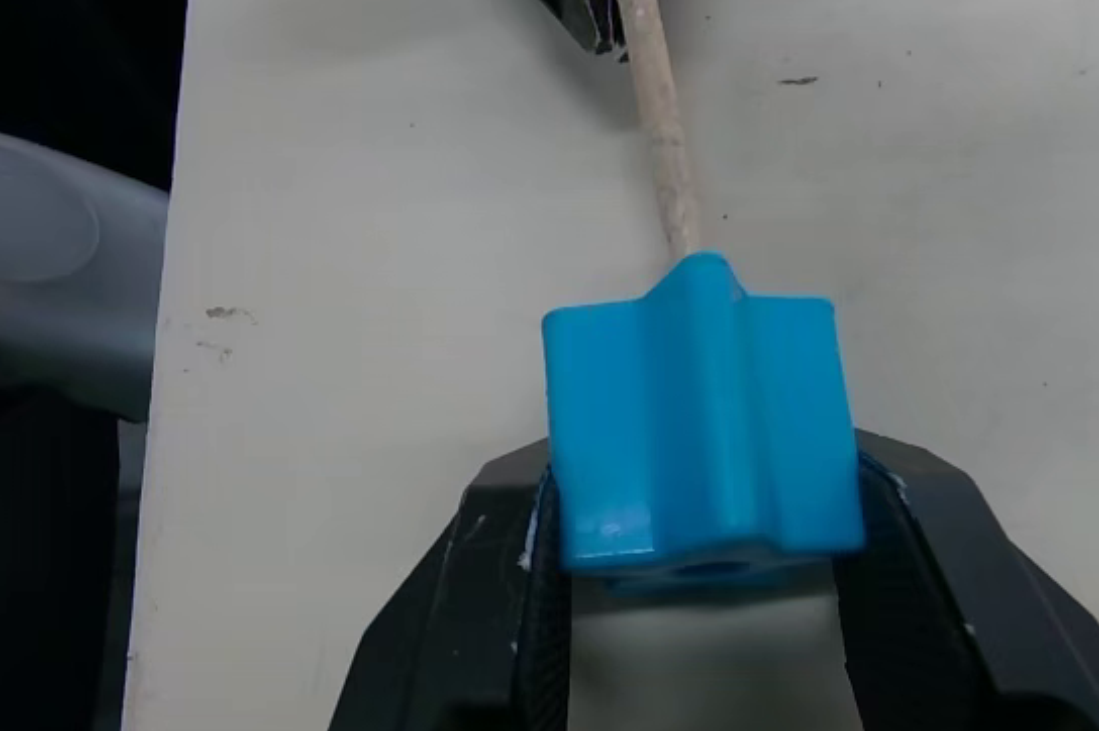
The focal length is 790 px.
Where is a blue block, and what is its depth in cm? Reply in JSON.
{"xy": [704, 449], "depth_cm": 7.3}
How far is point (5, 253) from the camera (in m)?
0.268
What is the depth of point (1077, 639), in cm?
6.2
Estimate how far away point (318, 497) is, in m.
0.107
